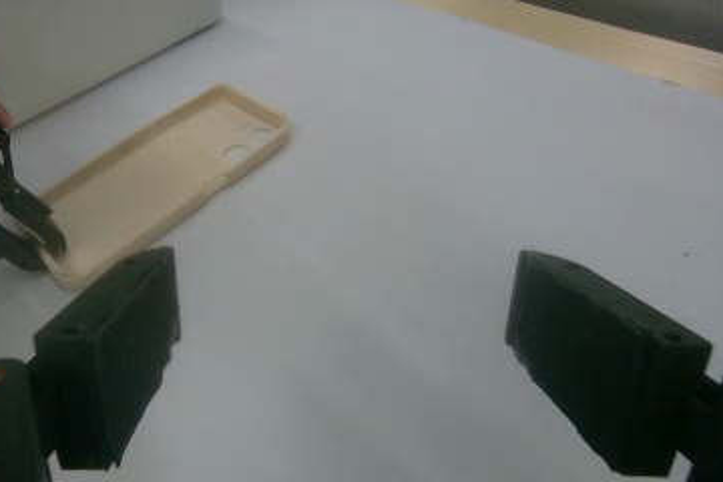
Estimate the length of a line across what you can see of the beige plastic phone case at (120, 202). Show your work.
Real size ≈ 16.7 cm
Endpoints: (42, 255), (264, 107)
Size in pixels = √((264 − 42)² + (255 − 107)²) = 267 px
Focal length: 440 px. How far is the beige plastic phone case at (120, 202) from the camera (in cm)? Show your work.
Depth = focal length × real size / size in pixels = 440 × 16.7 / 267 = 27.5 cm
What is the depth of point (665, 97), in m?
0.273
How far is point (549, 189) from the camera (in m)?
0.240
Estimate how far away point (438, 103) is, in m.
0.296
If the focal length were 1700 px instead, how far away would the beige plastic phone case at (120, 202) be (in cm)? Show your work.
Depth = focal length × real size / size in pixels = 1700 × 16.7 / 267 = 106.3 cm
